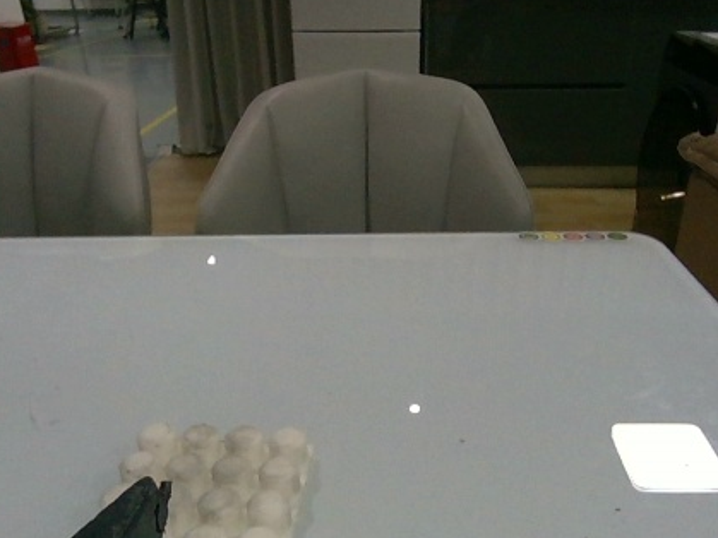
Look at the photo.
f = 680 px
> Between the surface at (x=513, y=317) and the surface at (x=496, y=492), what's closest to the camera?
The surface at (x=496, y=492).
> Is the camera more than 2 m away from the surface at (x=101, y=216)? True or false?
False.
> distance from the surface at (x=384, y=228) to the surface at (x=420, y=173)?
About 0.095 m.
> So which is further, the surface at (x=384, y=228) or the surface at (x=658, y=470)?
The surface at (x=384, y=228).
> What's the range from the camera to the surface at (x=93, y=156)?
About 1.022 m.
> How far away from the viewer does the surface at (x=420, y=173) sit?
About 1.002 m.
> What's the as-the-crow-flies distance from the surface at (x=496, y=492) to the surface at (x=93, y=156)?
About 0.807 m.
